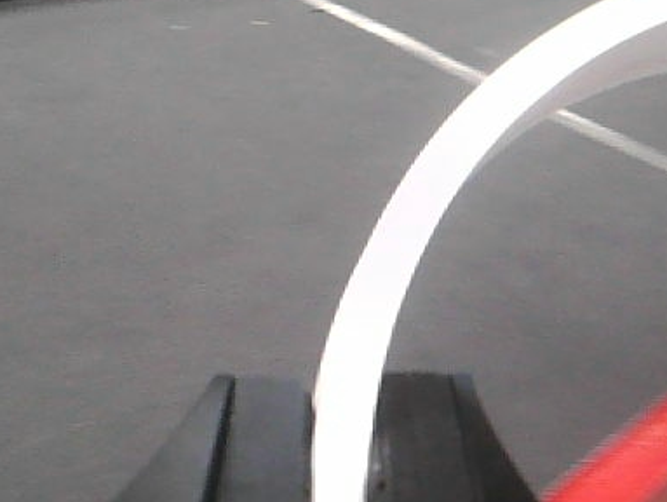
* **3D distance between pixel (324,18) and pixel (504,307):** 613 mm
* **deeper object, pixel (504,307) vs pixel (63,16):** pixel (63,16)
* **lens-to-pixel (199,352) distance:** 555 mm
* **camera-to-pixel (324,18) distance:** 1105 mm
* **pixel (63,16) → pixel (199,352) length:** 663 mm
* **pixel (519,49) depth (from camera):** 1032 mm
